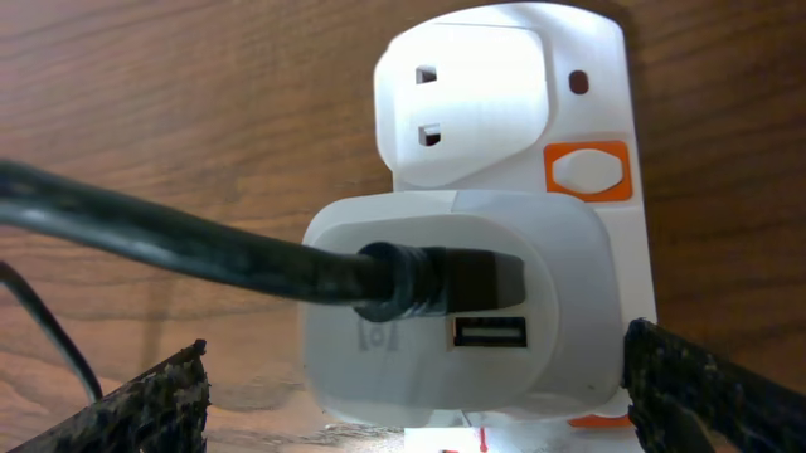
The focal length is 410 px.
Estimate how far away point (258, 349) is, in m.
0.163
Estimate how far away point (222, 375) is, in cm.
16.8
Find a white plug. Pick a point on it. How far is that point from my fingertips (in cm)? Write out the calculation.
Where the fingertips would meet: at (398, 374), depth ≈ 9.5 cm
White plug: at (508, 146), depth ≈ 10.7 cm
Ahead = object depth − fingertip depth = 10.7 − 9.5 = 1.2 cm
Right of the fingertips ≈ 2.9 cm
Down from the fingertips ≈ -5.5 cm
Total distance = √(ahead² + right² + down²) = √(1.2² + 2.9² + (-5.5)²) = 6.3 cm
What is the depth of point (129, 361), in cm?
18.7
